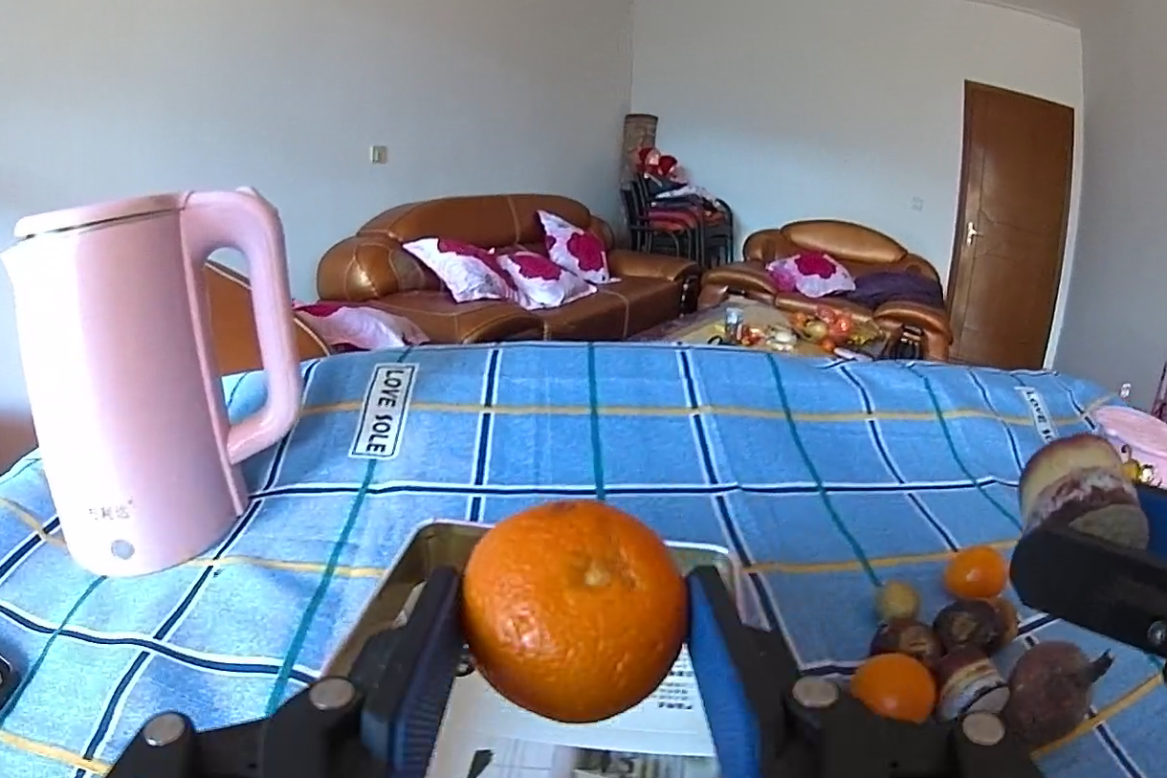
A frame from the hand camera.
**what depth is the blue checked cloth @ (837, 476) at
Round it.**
40 cm

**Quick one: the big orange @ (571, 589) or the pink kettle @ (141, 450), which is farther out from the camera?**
the pink kettle

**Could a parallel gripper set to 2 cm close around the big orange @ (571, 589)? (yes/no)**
no

